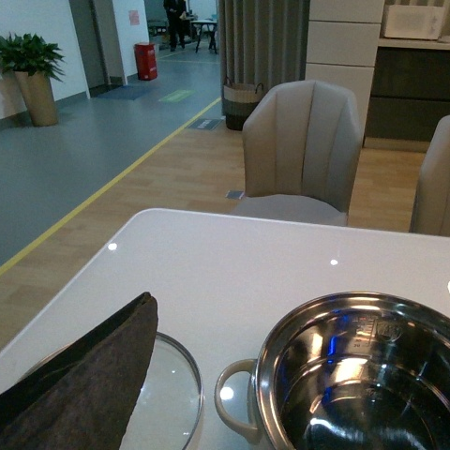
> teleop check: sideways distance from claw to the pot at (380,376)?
11 centimeters to the right
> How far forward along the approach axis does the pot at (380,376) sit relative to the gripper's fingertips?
21 centimeters
